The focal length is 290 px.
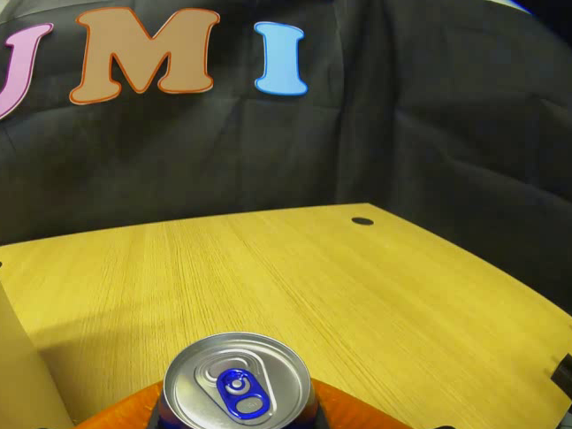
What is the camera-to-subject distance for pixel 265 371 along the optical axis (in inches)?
3.86

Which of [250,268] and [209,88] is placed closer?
[250,268]

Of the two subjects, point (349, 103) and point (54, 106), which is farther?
point (349, 103)

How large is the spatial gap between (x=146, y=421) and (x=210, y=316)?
0.227m

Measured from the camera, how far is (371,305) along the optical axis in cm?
34.0

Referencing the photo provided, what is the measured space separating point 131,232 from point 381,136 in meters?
0.701

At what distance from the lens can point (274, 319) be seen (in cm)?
29.6

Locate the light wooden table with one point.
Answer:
[295, 290]

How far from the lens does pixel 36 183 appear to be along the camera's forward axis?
1.395 ft

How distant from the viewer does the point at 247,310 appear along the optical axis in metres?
0.312

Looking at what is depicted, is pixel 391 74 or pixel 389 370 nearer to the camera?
pixel 389 370

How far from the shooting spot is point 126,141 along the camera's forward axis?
1.719ft

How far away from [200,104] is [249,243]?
0.389 m

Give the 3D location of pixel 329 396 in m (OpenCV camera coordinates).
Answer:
(0.025, 0.095, 0.105)

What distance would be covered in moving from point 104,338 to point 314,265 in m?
0.325

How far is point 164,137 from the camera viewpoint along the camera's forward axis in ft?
1.875

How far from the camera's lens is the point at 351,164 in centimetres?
76.6

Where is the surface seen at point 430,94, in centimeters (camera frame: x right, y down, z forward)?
(43.5, -41.4, 67.2)
